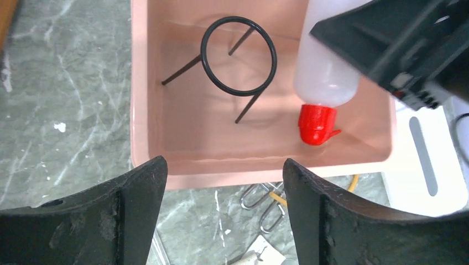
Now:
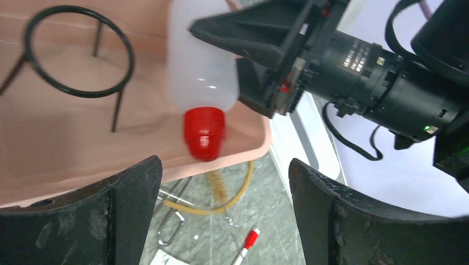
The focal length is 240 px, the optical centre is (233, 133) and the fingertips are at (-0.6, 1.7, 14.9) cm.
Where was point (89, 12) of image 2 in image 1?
[249, 22]
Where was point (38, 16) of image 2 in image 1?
[213, 27]
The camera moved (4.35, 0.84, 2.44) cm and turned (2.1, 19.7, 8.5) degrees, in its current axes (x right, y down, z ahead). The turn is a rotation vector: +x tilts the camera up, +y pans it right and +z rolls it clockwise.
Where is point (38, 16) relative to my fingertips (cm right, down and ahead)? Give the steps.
Same point in image 1: (213, 27)
Lens distortion: small
Corrected for the turn = (213, 27) rotated by (-2.1, -19.7, -8.5) degrees = (108, 38)
Disparity in x = 108 − 38 = 70 px
Pixels from centre = 108 − 233 = -125 px
Depth = (focal length × move right − pixels from centre × move ahead) ÷ disparity = (240 × 4.35 − (-125) × 2.44) ÷ 70 = (1044 − (-305)) ÷ 70 = 1349 ÷ 70 = 19.3 cm
Right of the camera ≈ -16.0 cm
Down from the camera ≈ -9.6 cm
Offset = (right, down, depth) − fingertips = (-16.0, -9.6, 19.3) − (-0.6, 1.7, 14.9) = (-15.4, -11.3, 4.4) cm
Would the fingertips close on that exact spot? no
